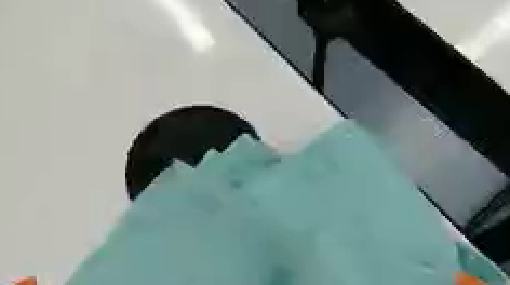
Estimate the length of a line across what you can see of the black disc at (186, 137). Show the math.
Actual size ≈ 7.8 cm
Edge pixels: (125, 168), (234, 114)
Apparent size = √((234 − 125)² + (168 − 114)²) = 122 px
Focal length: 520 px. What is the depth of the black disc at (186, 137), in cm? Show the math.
Distance from the camera = focal length × actual size ÷ apparent size = 520 × 7.8 ÷ 122 = 33.2 cm
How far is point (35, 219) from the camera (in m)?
0.32
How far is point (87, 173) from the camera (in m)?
0.33
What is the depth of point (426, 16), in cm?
35.9
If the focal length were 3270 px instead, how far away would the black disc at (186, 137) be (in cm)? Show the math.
Distance from the camera = focal length × actual size ÷ apparent size = 3270 × 7.8 ÷ 122 = 209.1 cm
